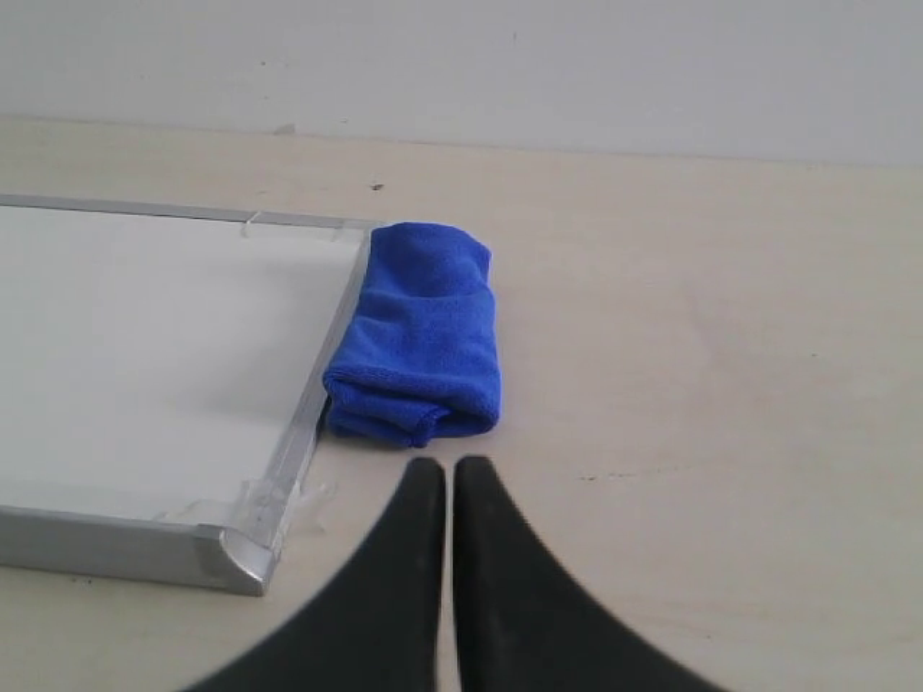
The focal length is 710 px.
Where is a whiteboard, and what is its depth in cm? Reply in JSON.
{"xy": [144, 361], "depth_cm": 40.3}
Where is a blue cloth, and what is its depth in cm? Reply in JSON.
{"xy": [418, 346], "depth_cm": 37.9}
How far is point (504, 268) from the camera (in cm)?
49.6
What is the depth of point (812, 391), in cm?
39.8
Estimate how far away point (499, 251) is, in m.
0.513
